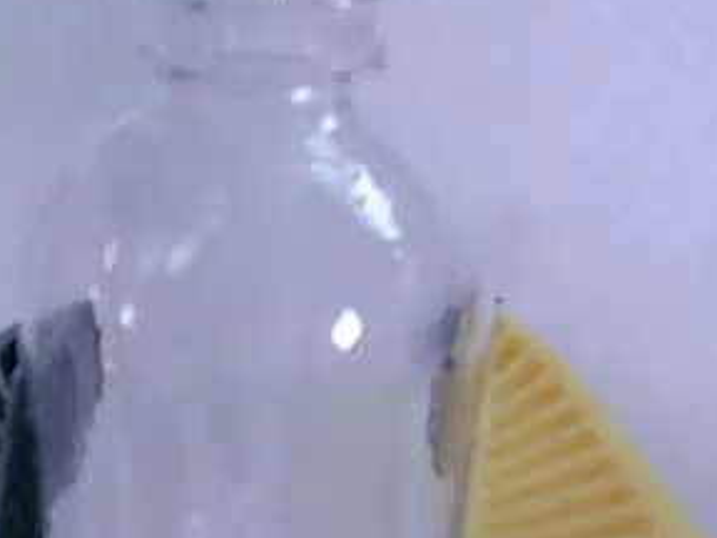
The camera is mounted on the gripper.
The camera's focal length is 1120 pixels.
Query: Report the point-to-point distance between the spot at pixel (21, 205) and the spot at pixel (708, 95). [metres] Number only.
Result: 0.141
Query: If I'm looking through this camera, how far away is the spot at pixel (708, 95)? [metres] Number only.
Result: 0.230
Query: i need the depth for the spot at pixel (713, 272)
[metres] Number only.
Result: 0.235
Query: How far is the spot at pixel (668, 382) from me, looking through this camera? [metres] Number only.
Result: 0.238
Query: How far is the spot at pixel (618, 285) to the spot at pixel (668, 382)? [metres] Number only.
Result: 0.022
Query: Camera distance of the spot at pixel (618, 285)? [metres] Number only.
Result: 0.235
